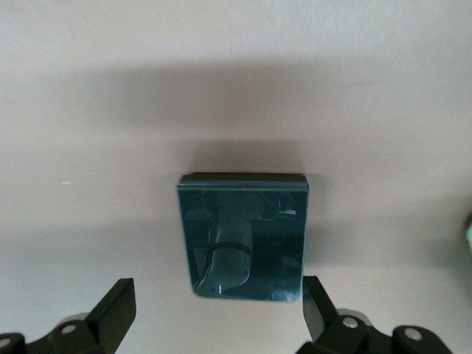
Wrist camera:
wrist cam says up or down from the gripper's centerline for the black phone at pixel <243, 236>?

Up.

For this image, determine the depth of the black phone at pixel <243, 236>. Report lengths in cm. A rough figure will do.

About 16 cm.

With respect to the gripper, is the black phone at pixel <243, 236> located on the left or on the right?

Right.

